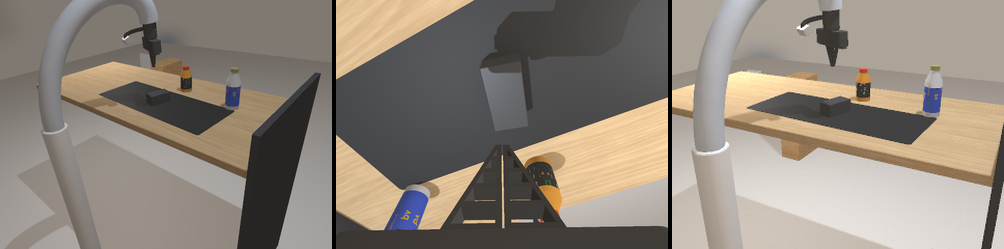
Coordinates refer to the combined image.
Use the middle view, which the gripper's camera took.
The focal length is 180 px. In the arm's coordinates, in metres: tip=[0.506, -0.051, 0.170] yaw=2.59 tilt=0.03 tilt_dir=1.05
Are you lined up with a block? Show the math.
Block: pixel (504, 92)
Going straight down, the gripper lands at: (501, 91)
Gap right in the picture ≈ 0.004 m
Gap up in the picture ≈ -0.001 m
Picture right, in the arm's axes = (cos(yaw), sin(yaw)) = (cos(2.59), sin(2.59)) = (-0.852, 0.524)
Picture up, in the arm's axes = (-sin(yaw), cos(yaw)) = (-0.524, -0.852)
Move = gap right × picture right + gap up × picture up = 0.004 × (-0.852, 0.524) + (-0.001) × (-0.524, -0.852) = (-0.003, 0.003) m
Target = tip + move = (0.506, -0.051) + (-0.003, 0.003) = (0.503, -0.048) m
Distance to move = √((-0.003)² + 0.003²) = 0.004 m
Lined up (within 0.02 m)? 0.004 < 0.02, so yes
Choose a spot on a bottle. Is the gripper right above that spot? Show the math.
Bottle: pixel (545, 180)
Going straight down, the gripper lands at: (501, 91)
Gap right in the picture ≈ 0.071 m
Gap up in the picture ≈ -0.152 m
Picture right, in the arm's axes = (cos(yaw), sin(yaw)) = (cos(2.59), sin(2.59)) = (-0.852, 0.524)
Picture up, in the arm's axes = (-sin(yaw), cos(yaw)) = (-0.524, -0.852)
Move = gap right × picture right + gap up × picture up = 0.071 × (-0.852, 0.524) + (-0.152) × (-0.524, -0.852) = (0.019, 0.167) m
Target = tip + move = (0.506, -0.051) + (0.019, 0.167) = (0.525, 0.116) m
Distance to move = √(0.019² + 0.167²) = 0.168 m
Lined up (within 0.02 m)? 0.168 ≥ 0.02, so no
